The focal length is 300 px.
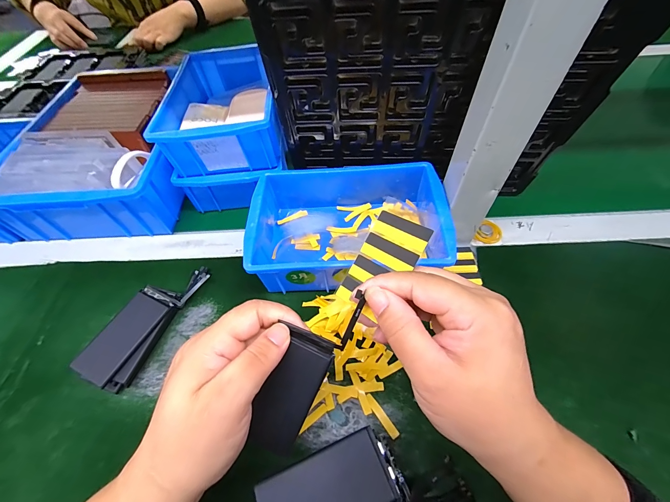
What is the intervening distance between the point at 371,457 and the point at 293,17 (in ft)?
1.035

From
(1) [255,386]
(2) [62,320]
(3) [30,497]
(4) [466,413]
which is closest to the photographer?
(4) [466,413]

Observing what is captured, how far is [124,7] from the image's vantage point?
0.772 m

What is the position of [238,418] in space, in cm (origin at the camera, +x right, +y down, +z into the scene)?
(-4.9, 8.5, 15.1)

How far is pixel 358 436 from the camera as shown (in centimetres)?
20.8

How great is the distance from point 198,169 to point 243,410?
0.285 meters

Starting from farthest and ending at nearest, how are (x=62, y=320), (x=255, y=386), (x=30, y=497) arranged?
(x=62, y=320)
(x=30, y=497)
(x=255, y=386)

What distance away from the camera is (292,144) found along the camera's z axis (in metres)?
0.337

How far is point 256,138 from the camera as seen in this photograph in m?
0.315

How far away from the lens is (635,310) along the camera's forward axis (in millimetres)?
295

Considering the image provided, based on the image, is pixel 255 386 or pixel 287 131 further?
pixel 287 131

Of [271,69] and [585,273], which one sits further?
[585,273]

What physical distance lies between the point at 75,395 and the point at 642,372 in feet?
1.680

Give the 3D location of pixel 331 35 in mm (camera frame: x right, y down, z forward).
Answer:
(-3, -167, 230)

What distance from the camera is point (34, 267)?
0.364m

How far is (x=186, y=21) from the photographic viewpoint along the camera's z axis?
28.65 inches

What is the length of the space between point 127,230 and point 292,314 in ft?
1.003

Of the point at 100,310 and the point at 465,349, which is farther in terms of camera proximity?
the point at 100,310

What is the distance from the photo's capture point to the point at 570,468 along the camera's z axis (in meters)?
0.138

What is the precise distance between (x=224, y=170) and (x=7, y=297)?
28.6cm

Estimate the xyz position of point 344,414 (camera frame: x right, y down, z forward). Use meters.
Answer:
(0.008, 0.141, 0.256)

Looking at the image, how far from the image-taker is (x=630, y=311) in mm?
294

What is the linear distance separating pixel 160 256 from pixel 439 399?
352mm
